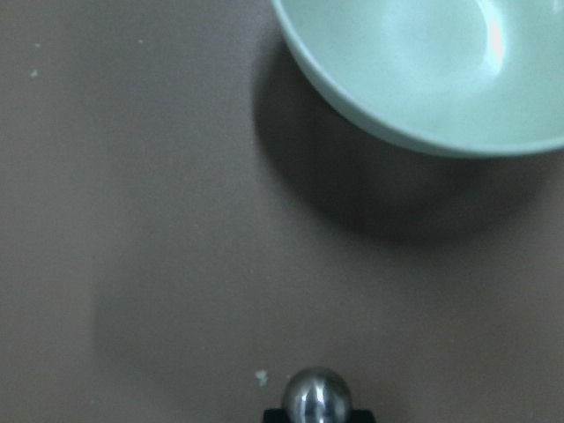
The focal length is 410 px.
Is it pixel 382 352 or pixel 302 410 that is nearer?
pixel 302 410

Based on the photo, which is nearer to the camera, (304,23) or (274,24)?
(304,23)

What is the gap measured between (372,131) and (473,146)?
0.103 feet

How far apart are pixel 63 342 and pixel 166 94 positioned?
10.8cm

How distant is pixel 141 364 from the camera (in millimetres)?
159

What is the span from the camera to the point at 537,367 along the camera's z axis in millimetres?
159

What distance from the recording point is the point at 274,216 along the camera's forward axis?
0.165 metres

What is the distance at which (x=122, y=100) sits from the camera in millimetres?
171

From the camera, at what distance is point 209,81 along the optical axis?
0.563 ft

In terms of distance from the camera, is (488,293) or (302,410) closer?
(302,410)

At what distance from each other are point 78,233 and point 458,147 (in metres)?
0.143

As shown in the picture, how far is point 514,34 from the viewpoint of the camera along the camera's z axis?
165 millimetres

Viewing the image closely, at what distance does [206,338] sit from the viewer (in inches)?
6.29

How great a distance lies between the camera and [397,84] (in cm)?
16.3

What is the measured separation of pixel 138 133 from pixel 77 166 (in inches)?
1.11

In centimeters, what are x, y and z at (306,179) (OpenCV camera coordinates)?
(0.9, -1.3, 16.7)

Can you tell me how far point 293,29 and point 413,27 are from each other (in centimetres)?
8.0

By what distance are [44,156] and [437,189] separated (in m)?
0.162

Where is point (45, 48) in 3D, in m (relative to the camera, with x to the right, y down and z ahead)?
(-0.102, -0.069, 0.173)

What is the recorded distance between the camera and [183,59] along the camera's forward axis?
173mm

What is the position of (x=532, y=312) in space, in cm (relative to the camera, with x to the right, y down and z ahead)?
(9.9, 4.1, 16.1)
